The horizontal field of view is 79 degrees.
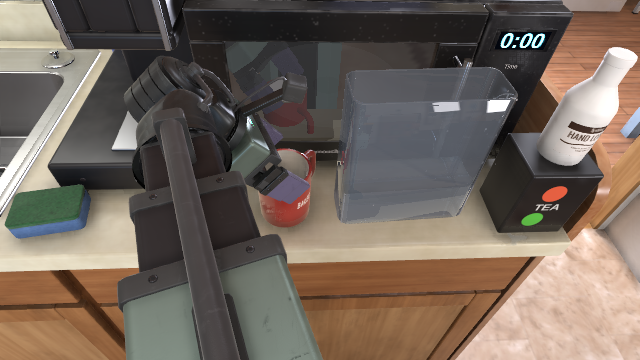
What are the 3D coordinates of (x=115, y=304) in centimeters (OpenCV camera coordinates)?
(-37.6, 22.9, 72.0)

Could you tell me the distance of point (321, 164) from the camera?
2.276ft

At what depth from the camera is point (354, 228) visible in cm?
60.3

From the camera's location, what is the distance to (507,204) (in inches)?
22.62

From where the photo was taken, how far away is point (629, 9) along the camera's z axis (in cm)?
332.0

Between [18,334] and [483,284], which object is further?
[18,334]

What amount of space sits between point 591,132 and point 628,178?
1.370m

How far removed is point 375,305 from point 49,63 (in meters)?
0.868

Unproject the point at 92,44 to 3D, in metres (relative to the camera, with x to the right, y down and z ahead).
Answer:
(-0.285, -0.170, 0.490)

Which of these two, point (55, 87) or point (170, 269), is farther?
point (55, 87)

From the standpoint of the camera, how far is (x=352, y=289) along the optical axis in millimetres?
720

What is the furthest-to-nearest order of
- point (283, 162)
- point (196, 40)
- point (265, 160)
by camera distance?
point (283, 162) > point (196, 40) > point (265, 160)

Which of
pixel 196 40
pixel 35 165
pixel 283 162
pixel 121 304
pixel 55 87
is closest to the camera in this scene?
pixel 121 304

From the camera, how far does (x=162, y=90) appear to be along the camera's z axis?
1.217 feet

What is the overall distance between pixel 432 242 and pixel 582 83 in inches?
11.15

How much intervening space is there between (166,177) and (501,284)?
0.670 meters

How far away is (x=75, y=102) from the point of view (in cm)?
78.5

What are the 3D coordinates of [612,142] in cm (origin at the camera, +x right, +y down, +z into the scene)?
(159.0, -20.4, 212.6)

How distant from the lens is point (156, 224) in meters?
0.254

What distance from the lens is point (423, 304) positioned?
78.3 cm

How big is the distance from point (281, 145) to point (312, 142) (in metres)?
0.051

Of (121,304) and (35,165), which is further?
(35,165)

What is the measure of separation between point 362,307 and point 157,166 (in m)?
0.584
